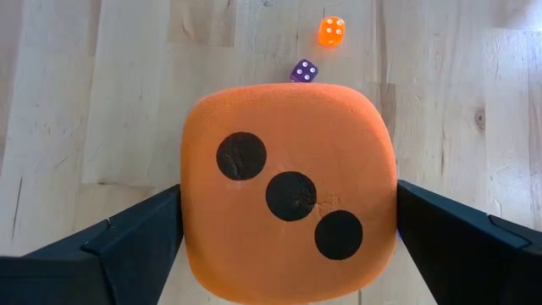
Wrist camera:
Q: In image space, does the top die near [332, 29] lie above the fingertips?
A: Yes
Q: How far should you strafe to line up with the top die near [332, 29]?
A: Right 2.8 centimetres
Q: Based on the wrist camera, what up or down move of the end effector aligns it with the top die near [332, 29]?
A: Up 6.6 centimetres
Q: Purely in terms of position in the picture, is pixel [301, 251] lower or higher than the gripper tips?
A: Lower
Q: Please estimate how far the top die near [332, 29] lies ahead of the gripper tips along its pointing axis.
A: 9.2 centimetres
